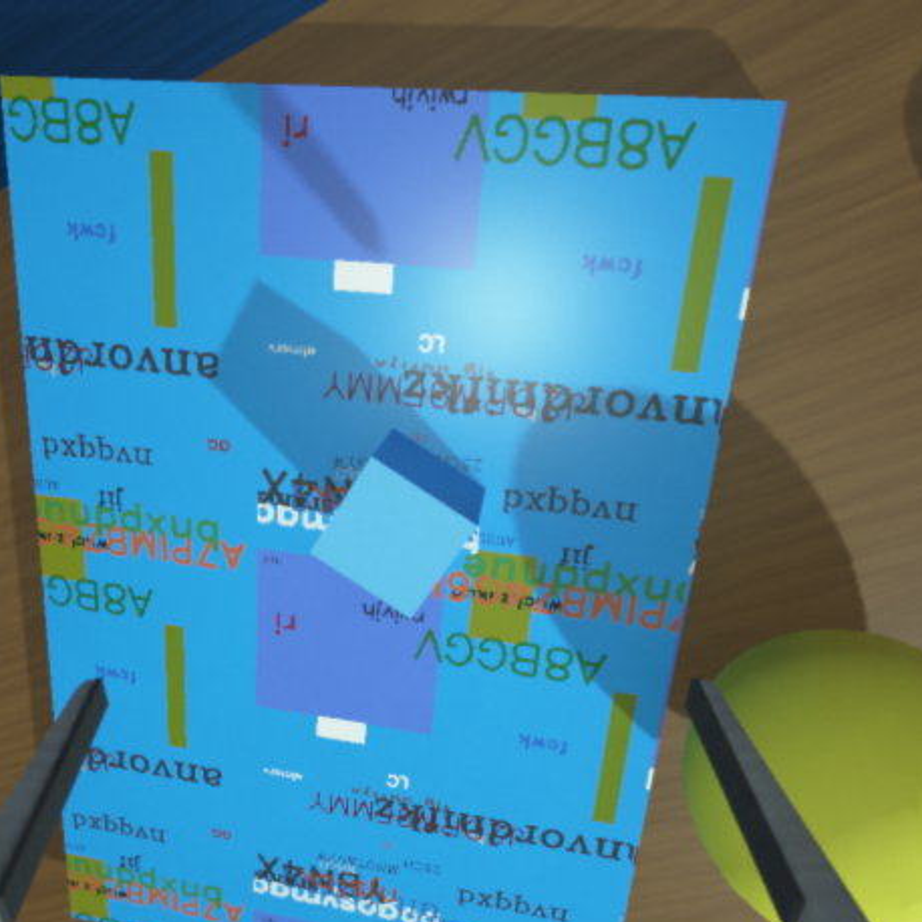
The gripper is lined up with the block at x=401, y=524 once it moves 0.001 m to the right and 0.006 m up.
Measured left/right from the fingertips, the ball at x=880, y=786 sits 0.074 m to the right.
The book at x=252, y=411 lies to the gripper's left.
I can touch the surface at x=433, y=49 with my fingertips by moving 0.007 m to the right, 0.081 m up and 0.084 m forward.
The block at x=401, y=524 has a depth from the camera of 0.139 m.
